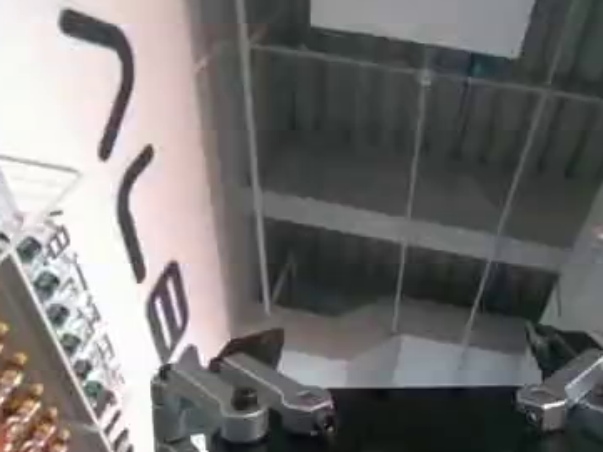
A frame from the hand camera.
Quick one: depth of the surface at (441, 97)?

232.5 centimeters

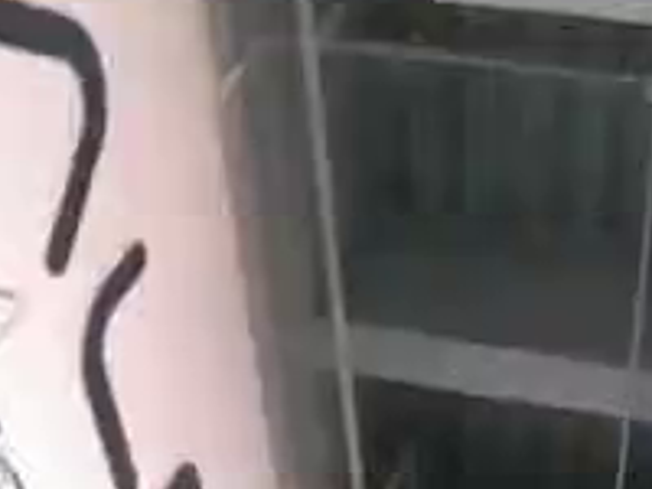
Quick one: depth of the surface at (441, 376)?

260.4 centimeters

